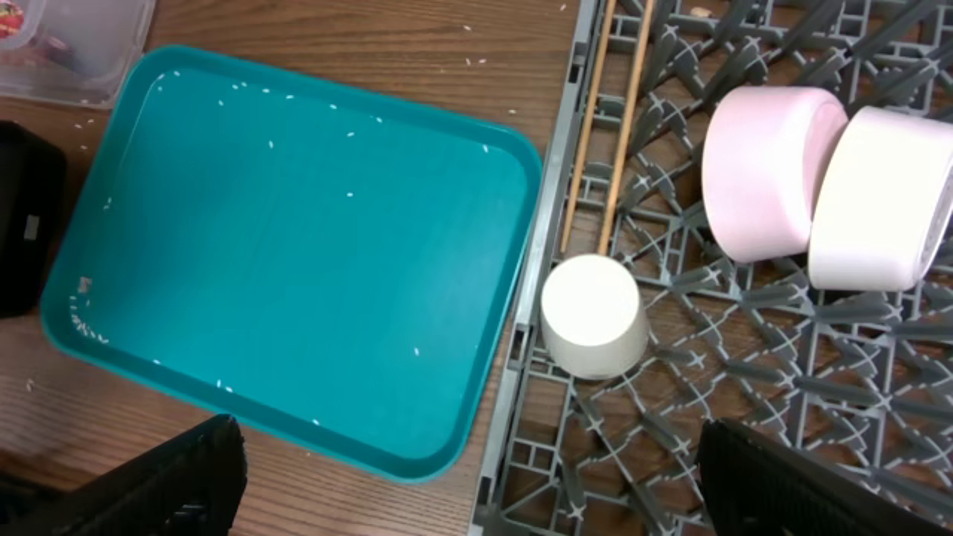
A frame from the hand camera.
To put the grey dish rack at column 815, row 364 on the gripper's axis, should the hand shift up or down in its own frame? Down.
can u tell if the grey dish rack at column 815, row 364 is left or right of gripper Right.
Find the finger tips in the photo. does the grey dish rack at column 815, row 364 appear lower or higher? Higher.
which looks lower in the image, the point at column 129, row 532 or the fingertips The point at column 129, row 532.
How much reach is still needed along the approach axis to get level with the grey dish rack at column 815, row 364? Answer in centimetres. About 22.9 centimetres.
